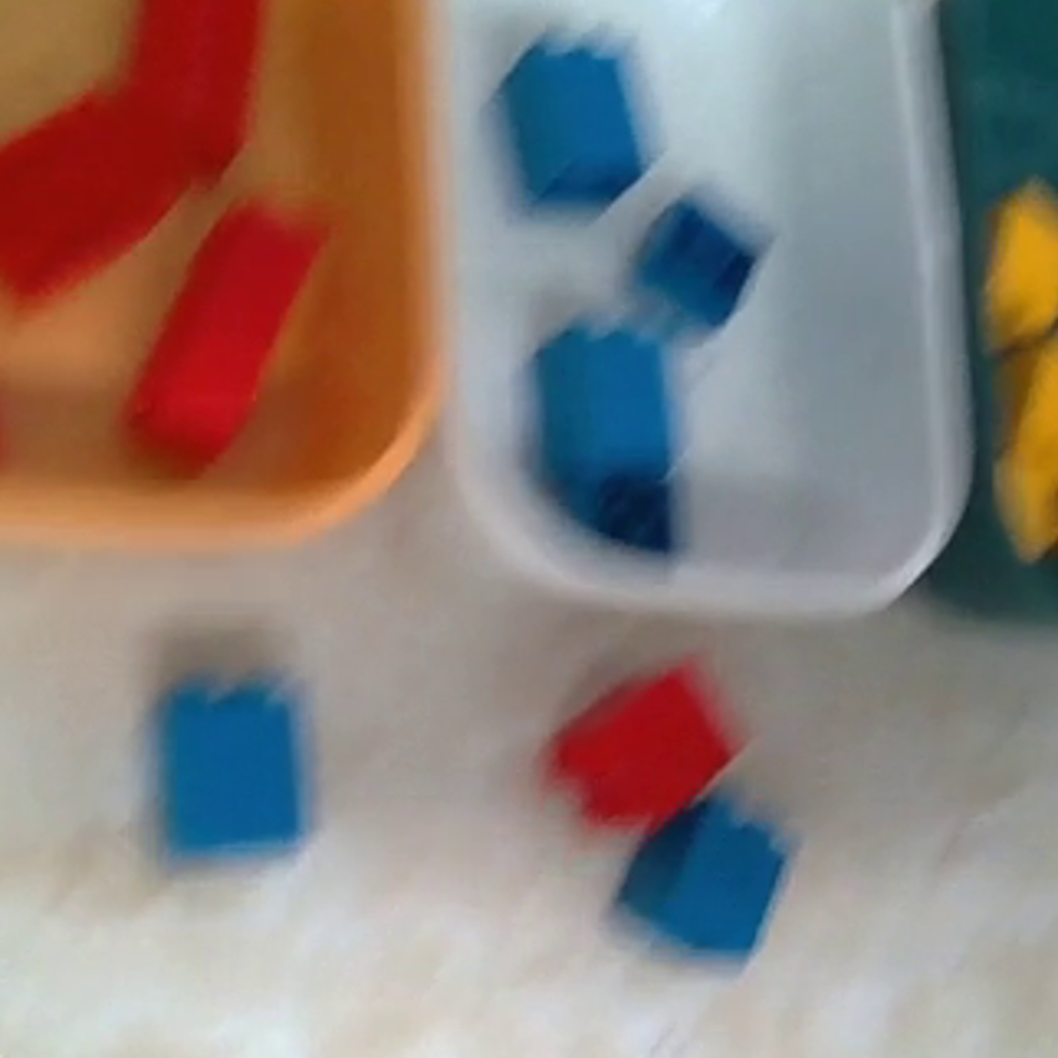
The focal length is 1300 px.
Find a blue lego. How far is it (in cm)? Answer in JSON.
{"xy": [701, 878], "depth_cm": 35.9}
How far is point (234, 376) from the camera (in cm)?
31.5
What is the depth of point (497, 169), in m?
0.395
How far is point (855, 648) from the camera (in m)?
0.438
